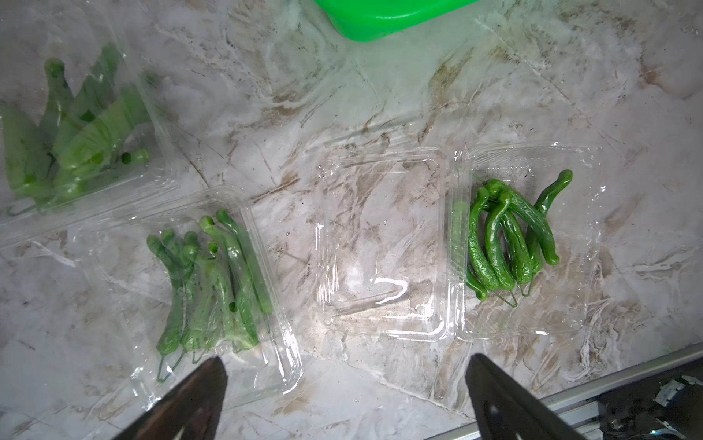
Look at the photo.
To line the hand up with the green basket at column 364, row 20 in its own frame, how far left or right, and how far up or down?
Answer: Right by 1.1 centimeters and up by 12.6 centimeters.
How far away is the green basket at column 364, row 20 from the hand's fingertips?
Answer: 18.1 centimeters.
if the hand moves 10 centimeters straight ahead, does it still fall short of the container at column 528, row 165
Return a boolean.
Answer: True
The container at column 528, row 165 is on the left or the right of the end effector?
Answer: Right.
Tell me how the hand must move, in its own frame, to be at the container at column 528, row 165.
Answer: Right by 19.8 centimeters, up by 2.2 centimeters and forward by 20.6 centimeters.
